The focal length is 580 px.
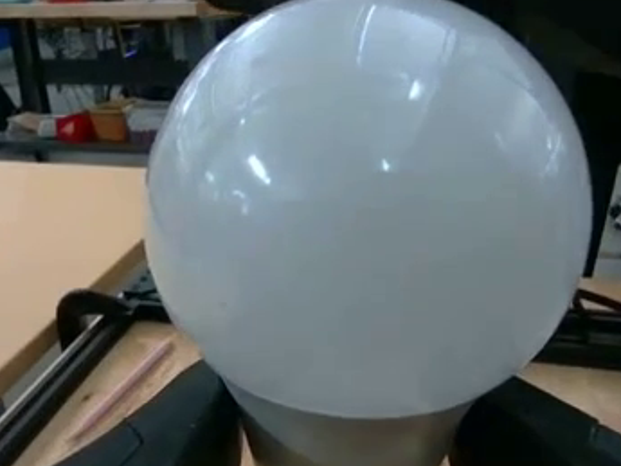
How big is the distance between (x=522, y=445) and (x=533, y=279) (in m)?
0.022

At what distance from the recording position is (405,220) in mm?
65

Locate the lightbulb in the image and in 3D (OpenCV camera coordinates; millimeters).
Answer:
[366, 213], at (6, -2, 64)

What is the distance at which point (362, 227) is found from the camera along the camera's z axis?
0.064m

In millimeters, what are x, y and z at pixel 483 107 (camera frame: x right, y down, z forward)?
(20, -14, 68)

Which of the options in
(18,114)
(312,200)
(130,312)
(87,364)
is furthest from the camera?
(18,114)

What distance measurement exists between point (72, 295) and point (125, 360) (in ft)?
0.308

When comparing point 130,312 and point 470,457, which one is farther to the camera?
point 130,312

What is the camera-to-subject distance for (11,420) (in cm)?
41.3

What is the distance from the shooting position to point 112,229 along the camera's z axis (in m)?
0.785

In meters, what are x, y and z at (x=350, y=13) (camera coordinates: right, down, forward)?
(0.005, -0.026, 0.072)

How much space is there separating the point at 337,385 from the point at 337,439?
12 mm

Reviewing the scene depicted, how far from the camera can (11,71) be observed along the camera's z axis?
2808mm

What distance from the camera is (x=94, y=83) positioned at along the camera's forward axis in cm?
260.8

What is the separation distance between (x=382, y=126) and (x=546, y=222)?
2.3 centimetres

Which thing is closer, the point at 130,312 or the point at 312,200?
the point at 312,200

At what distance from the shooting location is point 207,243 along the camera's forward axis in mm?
67

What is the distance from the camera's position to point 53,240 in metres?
0.754
